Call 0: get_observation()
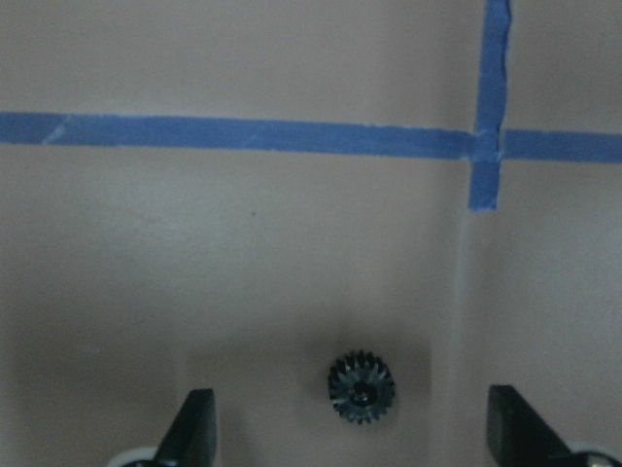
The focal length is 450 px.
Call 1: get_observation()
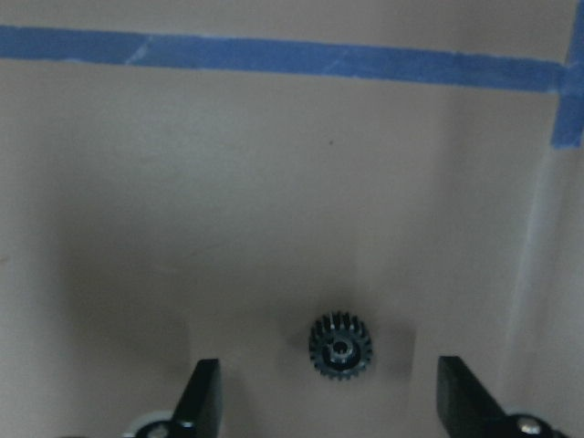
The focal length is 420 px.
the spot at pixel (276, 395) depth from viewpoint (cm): 16.0
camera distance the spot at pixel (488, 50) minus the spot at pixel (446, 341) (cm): -2.1
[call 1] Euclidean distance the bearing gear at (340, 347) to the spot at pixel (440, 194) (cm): 6.3
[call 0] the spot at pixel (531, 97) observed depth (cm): 15.0
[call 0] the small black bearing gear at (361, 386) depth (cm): 15.5
